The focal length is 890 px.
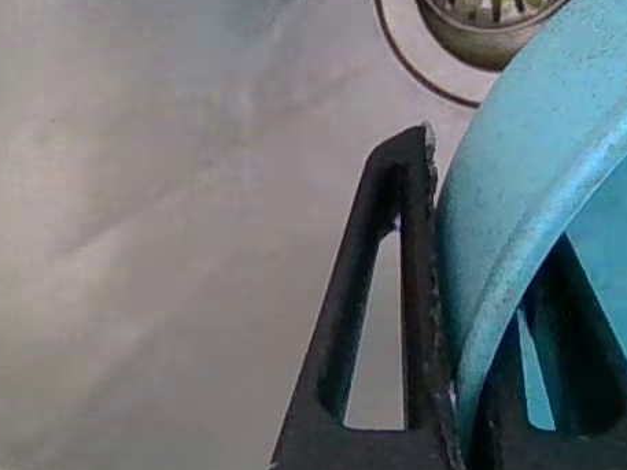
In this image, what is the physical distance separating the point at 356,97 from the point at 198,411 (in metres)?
0.142

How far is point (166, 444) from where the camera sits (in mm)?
366

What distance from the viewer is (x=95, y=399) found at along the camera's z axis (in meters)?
0.353

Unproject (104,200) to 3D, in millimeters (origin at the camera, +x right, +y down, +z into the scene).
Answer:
(-76, -13, 330)

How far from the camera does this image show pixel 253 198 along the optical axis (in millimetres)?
342

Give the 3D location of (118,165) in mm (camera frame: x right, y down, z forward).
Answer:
(-71, -26, 327)

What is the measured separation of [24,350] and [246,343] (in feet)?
0.277

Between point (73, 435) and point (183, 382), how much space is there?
4.6cm

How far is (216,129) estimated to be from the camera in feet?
1.084

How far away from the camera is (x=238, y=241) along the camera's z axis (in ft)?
1.137

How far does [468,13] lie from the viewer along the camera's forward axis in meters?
0.338

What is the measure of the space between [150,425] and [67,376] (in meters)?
0.039

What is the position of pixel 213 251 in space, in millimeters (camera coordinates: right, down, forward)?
(-39, 6, 346)

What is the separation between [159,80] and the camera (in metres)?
0.320

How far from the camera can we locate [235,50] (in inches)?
12.69

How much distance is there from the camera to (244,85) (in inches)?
12.89
